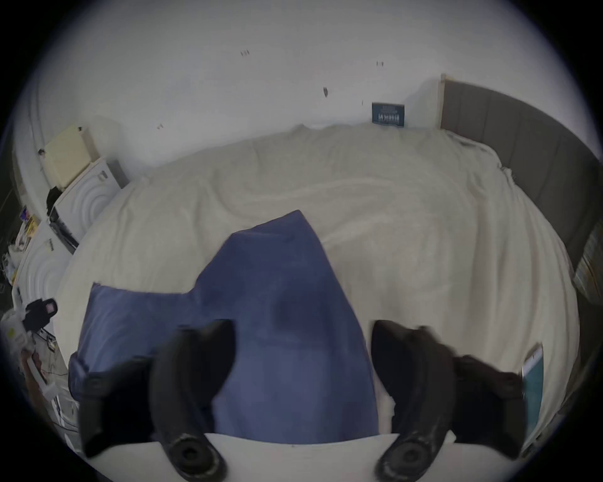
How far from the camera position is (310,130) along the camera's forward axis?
2.219 feet

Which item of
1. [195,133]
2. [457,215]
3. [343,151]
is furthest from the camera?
[195,133]

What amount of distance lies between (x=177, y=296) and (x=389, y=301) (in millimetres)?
289

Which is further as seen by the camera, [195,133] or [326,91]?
[195,133]

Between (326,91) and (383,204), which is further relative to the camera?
(326,91)

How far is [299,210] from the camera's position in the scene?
0.959 ft

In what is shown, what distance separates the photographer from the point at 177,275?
0.243 meters

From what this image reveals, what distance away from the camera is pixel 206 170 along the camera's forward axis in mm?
515

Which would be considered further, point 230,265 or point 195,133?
point 195,133

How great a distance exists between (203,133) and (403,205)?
103.3 centimetres

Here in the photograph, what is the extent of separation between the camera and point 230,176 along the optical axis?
0.437 metres

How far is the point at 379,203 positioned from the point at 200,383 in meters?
0.310

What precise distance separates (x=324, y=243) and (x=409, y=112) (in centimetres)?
92.6

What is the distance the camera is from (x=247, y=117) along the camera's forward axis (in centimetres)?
73.1

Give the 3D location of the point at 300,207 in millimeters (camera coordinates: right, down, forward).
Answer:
(-2, -58, 300)

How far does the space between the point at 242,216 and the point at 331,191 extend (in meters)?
0.167

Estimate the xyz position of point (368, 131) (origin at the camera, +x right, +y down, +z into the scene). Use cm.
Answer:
(26.2, -42.7, 58.0)

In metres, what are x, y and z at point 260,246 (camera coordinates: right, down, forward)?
(-0.059, 0.007, 0.256)

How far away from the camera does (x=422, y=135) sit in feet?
1.704

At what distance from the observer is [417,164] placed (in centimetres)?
35.0

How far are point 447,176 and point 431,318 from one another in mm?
343

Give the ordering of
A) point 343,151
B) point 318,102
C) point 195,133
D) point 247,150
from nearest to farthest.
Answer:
point 343,151 → point 247,150 → point 318,102 → point 195,133

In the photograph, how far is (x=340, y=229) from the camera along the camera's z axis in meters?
0.252
